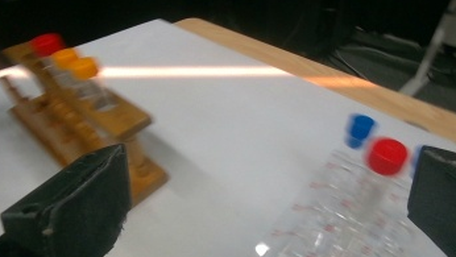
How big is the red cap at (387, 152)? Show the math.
True span ≈ 2.0 cm
Edges: (387, 139), (387, 174)
Span in the image = 174 - 139 = 35 px
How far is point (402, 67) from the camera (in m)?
1.71
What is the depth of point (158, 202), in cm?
28.0
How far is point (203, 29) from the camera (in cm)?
64.1
